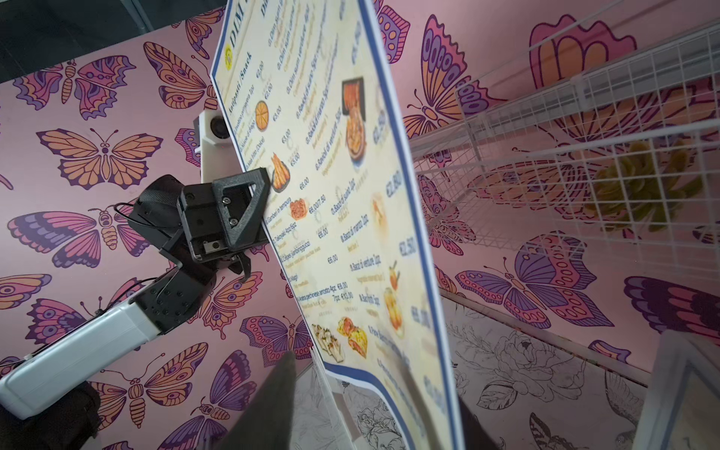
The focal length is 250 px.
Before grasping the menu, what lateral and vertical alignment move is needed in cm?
2.7 left / 8.9 up
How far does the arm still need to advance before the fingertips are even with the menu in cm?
8.3
